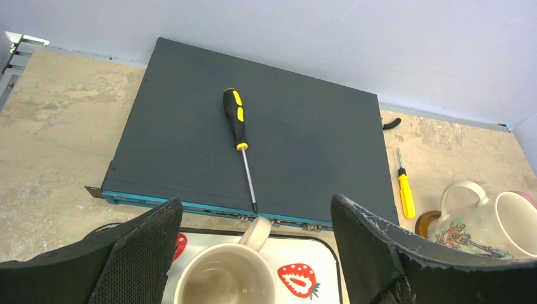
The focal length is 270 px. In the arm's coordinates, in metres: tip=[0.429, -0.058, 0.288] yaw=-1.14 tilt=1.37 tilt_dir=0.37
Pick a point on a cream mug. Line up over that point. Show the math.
Cream mug: at (226, 275)
Going straight down, the gripper lands at: (223, 248)
Error right in the image ≈ 0.022 m
Error up in the image ≈ -0.012 m
Image right, in the arm's axes = (cos(yaw), sin(yaw)) = (cos(-1.14), sin(-1.14)) = (0.418, -0.909)
Image up, in the arm's axes = (-sin(yaw), cos(yaw)) = (0.909, 0.418)
Move = error right · image right + error up · image up = 0.022 · (0.418, -0.909) + (-0.012) · (0.909, 0.418) = (-0.002, -0.025) m
Goal = tip + move = (0.429, -0.058) + (-0.002, -0.025) = (0.427, -0.083) m
Distance to move = √((-0.002)² + (-0.025)²) = 0.025 m
Lined up to begin with (within 0.02 m)? 0.025 ≥ 0.02, so no
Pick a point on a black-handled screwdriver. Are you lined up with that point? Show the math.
Black-handled screwdriver: at (233, 110)
Going straight down, the gripper lands at: (223, 248)
Error right in the image ≈ 0.006 m
Error up in the image ≈ 0.216 m
Image right, in the arm's axes = (cos(yaw), sin(yaw)) = (cos(-1.14), sin(-1.14)) = (0.418, -0.909)
Image up, in the arm's axes = (-sin(yaw), cos(yaw)) = (0.909, 0.418)
Move = error right · image right + error up · image up = 0.006 · (0.418, -0.909) + 0.216 · (0.909, 0.418) = (0.199, 0.085) m
Goal = tip + move = (0.429, -0.058) + (0.199, 0.085) = (0.628, 0.027) m
Distance to move = √(0.199² + 0.085²) = 0.216 m
Lined up (within 0.02 m)? 0.216 ≥ 0.02, so no
